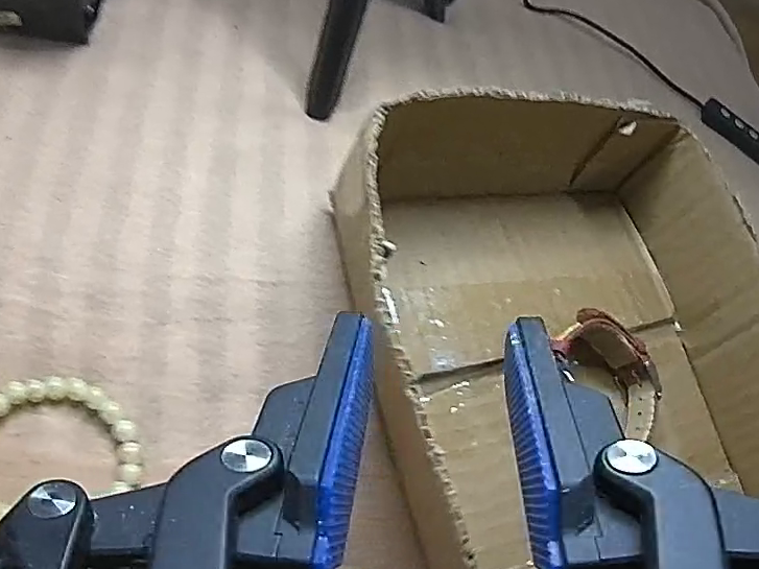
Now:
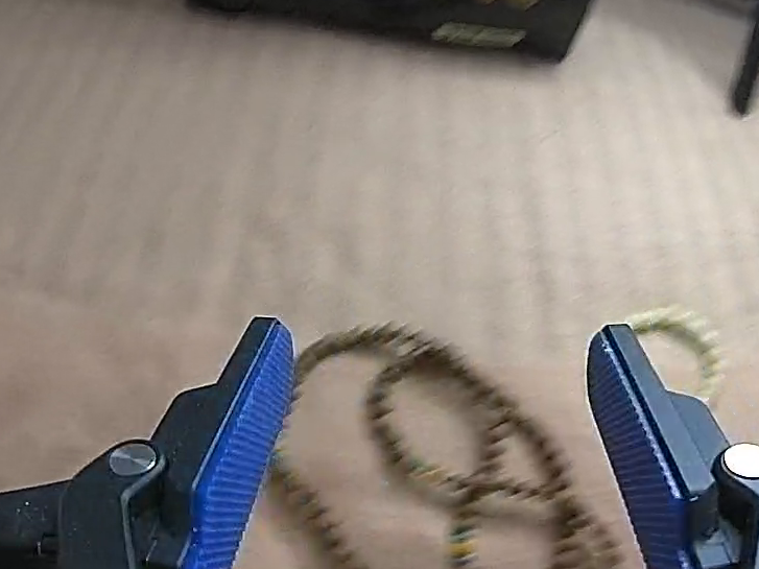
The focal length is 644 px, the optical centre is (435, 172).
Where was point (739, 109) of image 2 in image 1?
[315, 108]
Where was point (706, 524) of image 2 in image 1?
on the gripper
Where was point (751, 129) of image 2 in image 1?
[321, 137]
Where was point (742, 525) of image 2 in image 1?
on the gripper
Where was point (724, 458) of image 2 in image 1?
on the gripper
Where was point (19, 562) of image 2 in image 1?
on the gripper
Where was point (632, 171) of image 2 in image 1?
[100, 187]
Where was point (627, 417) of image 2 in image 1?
on the gripper
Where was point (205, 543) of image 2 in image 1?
on the gripper
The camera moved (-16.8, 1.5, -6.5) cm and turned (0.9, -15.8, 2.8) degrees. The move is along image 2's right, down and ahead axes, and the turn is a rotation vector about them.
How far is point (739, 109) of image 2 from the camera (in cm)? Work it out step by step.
Same point in image 1: (315, 108)
Lens distortion: too large to triangulate
Estimated depth ~ 37.1 cm
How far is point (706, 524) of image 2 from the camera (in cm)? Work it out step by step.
Same point in image 1: it moves with the camera, so can't triangulate
Estimated depth ~ 6.7 cm
